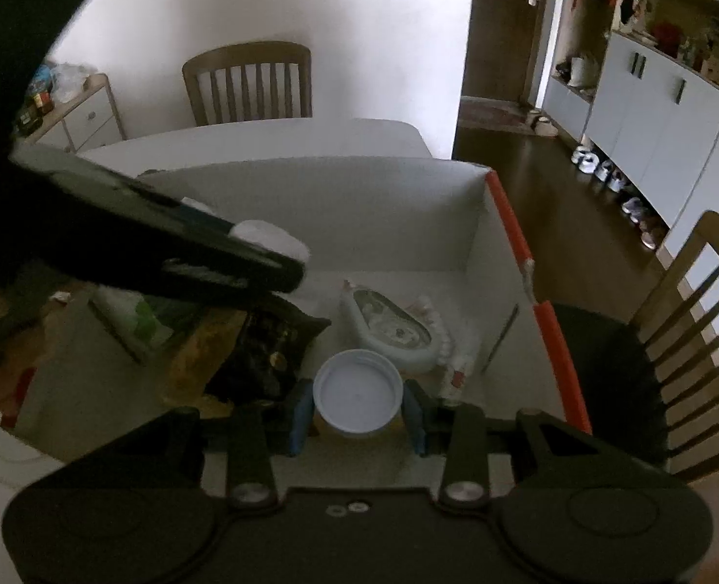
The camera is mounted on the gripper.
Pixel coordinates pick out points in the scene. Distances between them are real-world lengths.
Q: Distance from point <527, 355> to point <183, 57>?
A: 134.1 centimeters.
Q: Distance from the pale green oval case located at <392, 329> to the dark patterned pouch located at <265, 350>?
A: 7.5 centimeters.
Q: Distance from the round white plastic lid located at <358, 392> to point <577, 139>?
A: 267.2 centimeters.
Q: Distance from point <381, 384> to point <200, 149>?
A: 49.0 centimeters.
